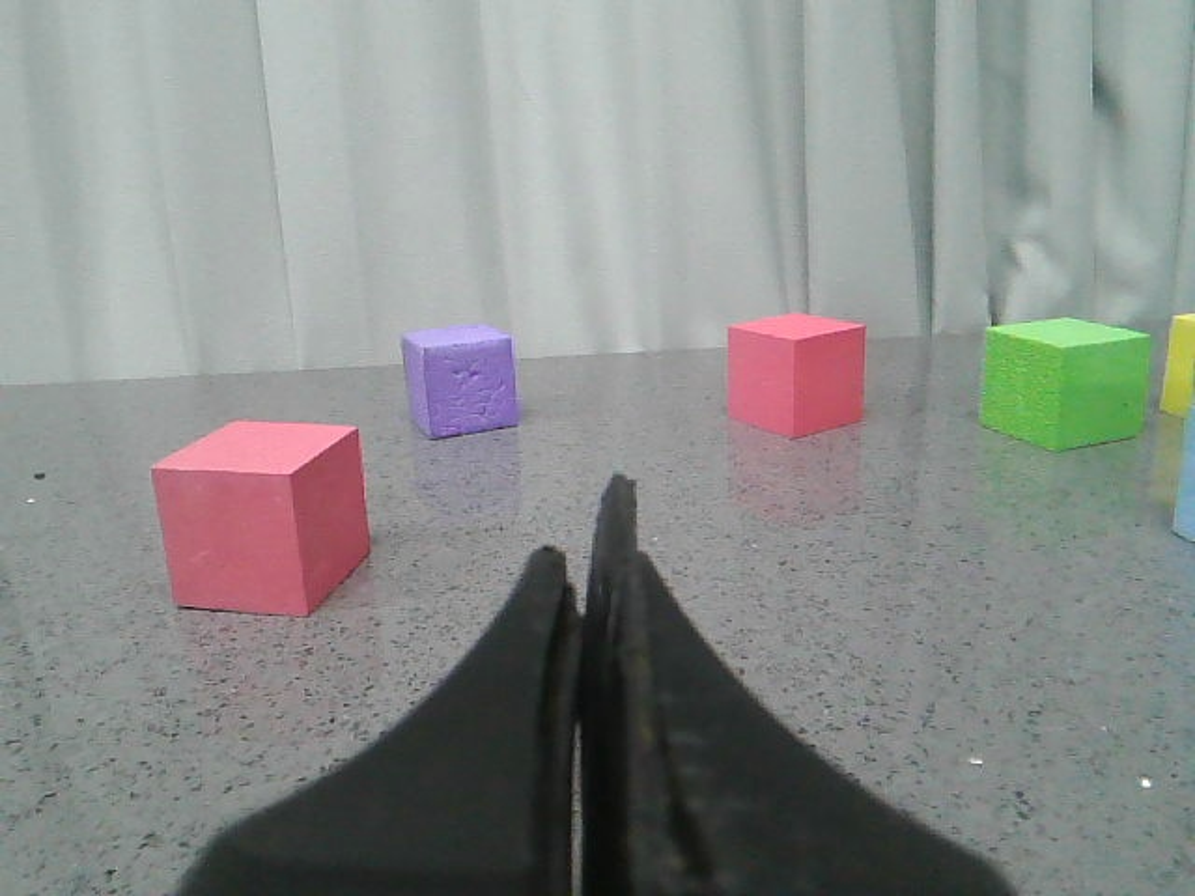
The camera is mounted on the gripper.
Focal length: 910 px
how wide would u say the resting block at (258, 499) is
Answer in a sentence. The breadth of the resting block at (258, 499) is about 8.3 cm.
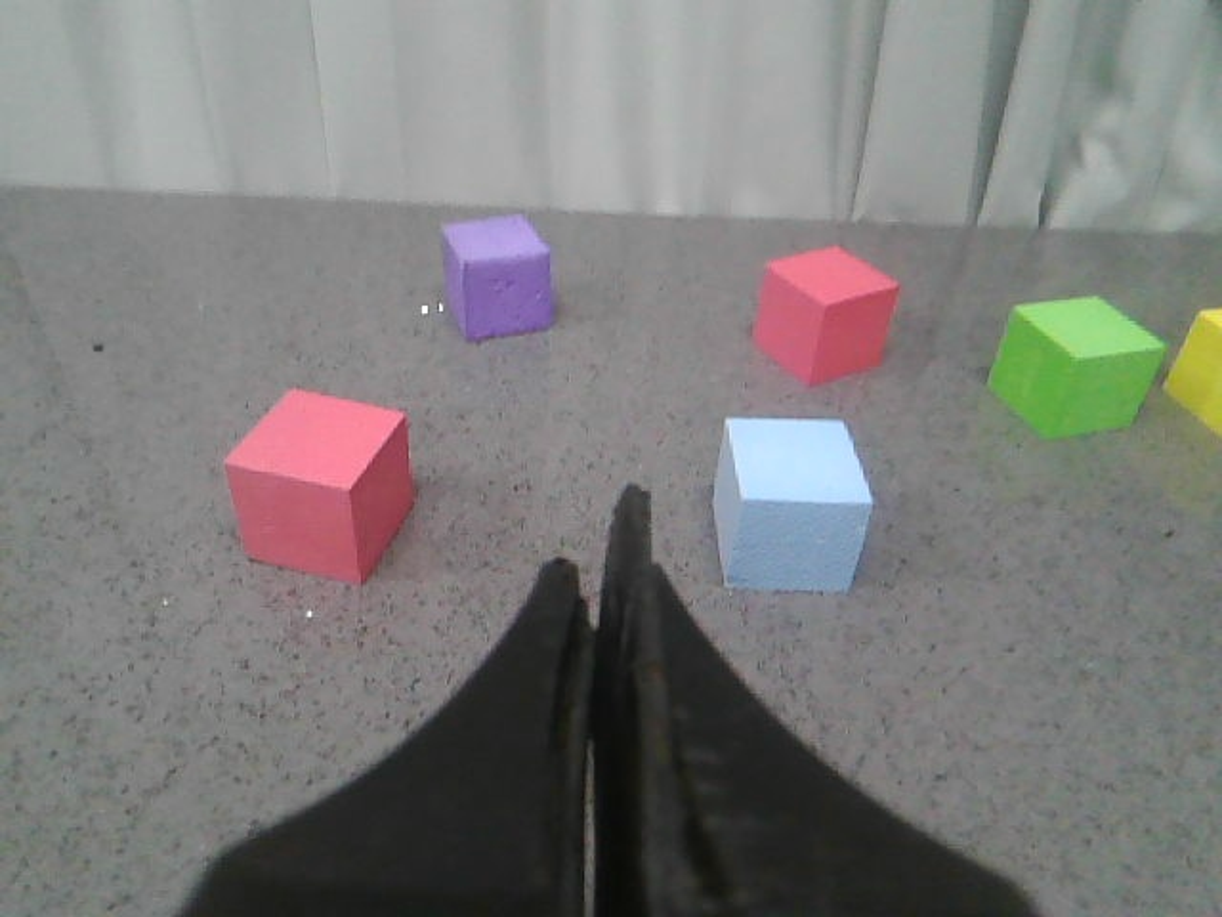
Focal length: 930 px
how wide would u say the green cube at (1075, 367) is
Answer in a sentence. The breadth of the green cube at (1075, 367) is about 8.7 cm.
